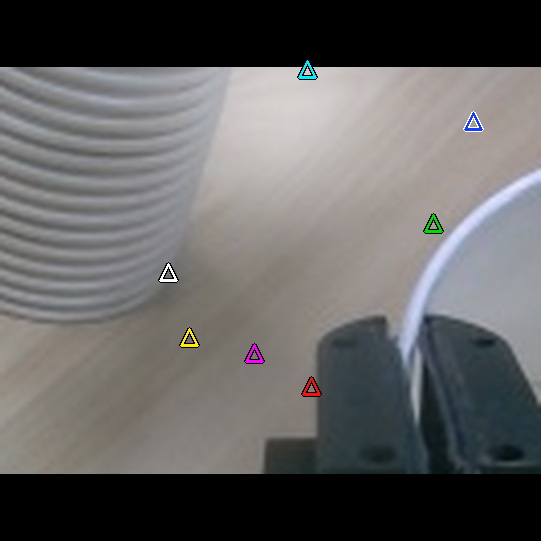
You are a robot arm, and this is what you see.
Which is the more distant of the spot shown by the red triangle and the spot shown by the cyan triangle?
spot shown by the cyan triangle
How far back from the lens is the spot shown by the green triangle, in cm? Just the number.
32.5
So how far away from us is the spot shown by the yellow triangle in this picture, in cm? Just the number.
24.3
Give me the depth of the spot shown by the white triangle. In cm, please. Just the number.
25.2
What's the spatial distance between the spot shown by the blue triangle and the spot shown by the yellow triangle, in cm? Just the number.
21.4
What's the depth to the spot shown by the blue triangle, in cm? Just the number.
40.2
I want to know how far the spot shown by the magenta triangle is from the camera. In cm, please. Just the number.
24.6
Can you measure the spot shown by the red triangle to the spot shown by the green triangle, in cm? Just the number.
10.8
